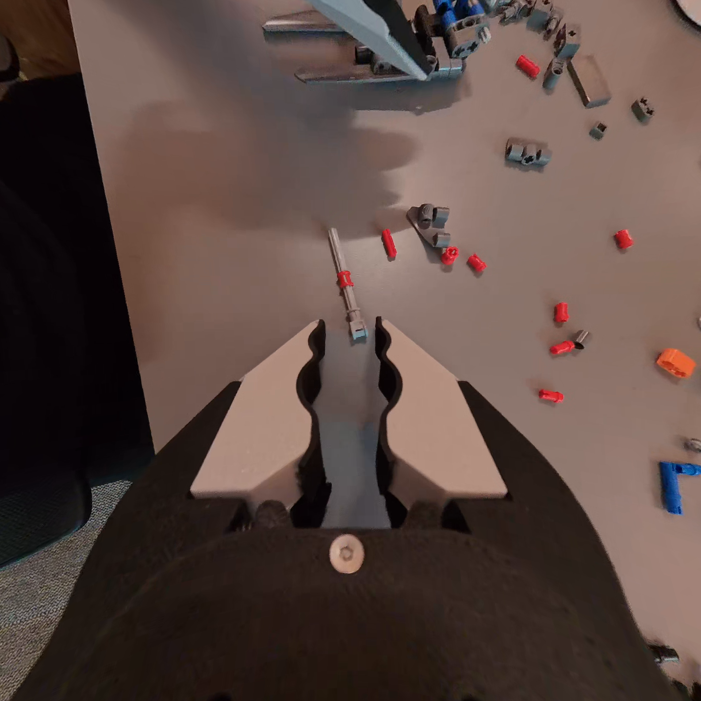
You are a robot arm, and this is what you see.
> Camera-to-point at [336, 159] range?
17.5 centimeters
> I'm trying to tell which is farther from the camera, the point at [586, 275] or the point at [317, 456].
The point at [586, 275]
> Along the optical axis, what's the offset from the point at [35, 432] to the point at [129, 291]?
-6.4 centimeters
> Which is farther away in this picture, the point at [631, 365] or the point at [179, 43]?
The point at [179, 43]
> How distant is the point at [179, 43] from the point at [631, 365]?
32.9 centimeters
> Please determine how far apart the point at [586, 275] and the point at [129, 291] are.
25.4 centimeters
